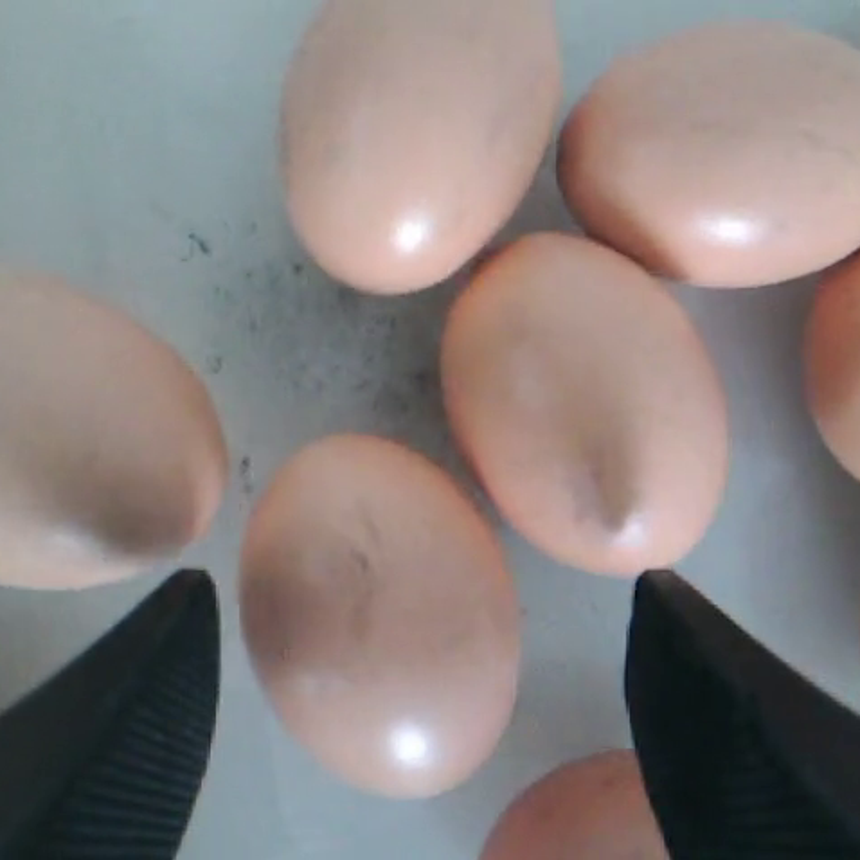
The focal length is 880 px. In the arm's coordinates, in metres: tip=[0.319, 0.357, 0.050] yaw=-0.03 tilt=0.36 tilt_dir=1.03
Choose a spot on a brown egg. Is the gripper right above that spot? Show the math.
Brown egg: at (738, 153)
Where the gripper would land: (433, 629)
Gap right in the picture ≈ 0.044 m
Gap up in the picture ≈ 0.067 m
Picture right, in the arm's axes = (cos(yaw), sin(yaw)) = (cos(-0.03), sin(-0.03)) = (1.000, -0.030)
Picture up, in the arm's axes = (-sin(yaw), cos(yaw)) = (0.030, 1.000)
Move = gap right × picture right + gap up × picture up = 0.044 × (1.000, -0.030) + 0.067 × (0.030, 1.000) = (0.046, 0.066) m
Goal = tip + move = (0.319, 0.357) + (0.046, 0.066) = (0.365, 0.423) m
Distance to move = √(0.046² + 0.066²) = 0.080 m
Lined up (within 0.02 m)? 0.080 ≥ 0.02, so no
